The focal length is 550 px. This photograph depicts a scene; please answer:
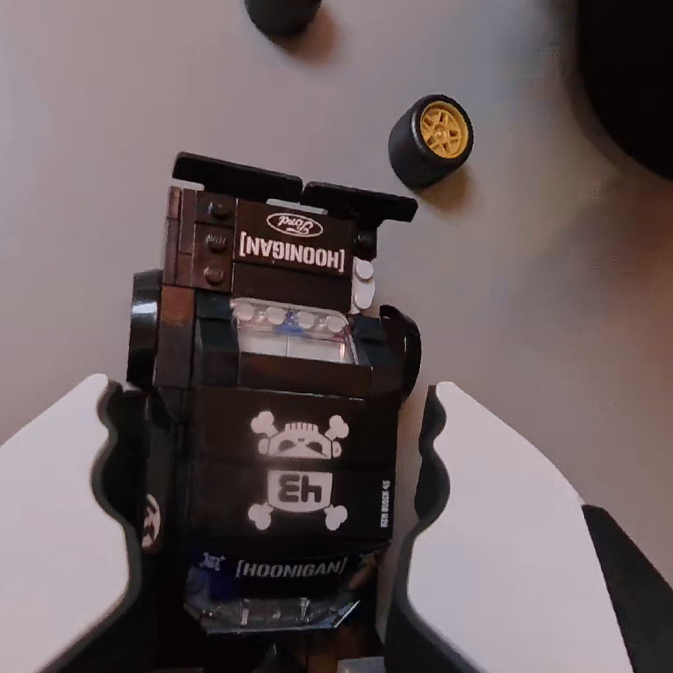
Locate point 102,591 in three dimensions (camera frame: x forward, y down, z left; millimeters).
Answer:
(65, 33, 31)

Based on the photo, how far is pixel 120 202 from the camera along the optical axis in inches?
6.08

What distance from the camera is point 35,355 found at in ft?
0.450

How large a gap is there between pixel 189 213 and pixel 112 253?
0.039m

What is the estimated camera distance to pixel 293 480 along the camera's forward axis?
113 mm

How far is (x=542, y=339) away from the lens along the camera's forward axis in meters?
0.213

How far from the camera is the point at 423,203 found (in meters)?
0.199

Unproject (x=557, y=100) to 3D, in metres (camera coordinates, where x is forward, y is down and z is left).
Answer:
(0.234, -0.085, -0.080)

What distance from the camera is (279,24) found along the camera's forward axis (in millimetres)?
179

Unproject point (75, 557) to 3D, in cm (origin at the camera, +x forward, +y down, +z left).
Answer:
(7.0, 3.1, 3.7)

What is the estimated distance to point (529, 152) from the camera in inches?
8.81

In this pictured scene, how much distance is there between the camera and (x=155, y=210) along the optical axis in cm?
15.9

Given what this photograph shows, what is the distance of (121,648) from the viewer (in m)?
0.062
